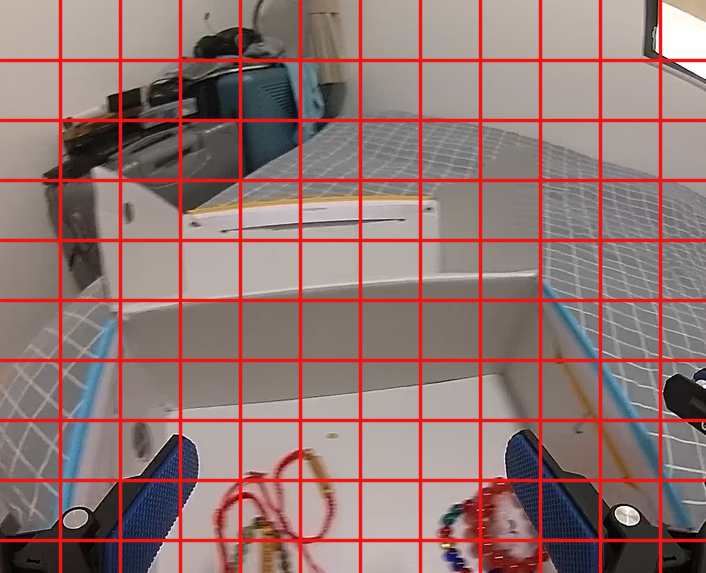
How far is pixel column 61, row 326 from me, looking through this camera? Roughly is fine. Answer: 0.39 metres
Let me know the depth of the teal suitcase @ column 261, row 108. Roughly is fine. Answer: 0.91 metres
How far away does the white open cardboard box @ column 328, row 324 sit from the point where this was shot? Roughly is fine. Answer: 0.28 metres
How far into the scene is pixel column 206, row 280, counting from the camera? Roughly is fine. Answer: 0.47 metres
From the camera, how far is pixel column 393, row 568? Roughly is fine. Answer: 0.21 metres
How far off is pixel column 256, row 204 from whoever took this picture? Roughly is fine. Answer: 0.48 metres
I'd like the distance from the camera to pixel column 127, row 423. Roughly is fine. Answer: 0.23 metres
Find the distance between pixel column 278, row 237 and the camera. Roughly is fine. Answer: 0.48 metres
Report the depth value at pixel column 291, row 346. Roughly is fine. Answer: 0.29 metres
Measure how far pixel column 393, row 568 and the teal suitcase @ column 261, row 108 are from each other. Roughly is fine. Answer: 1.00 metres
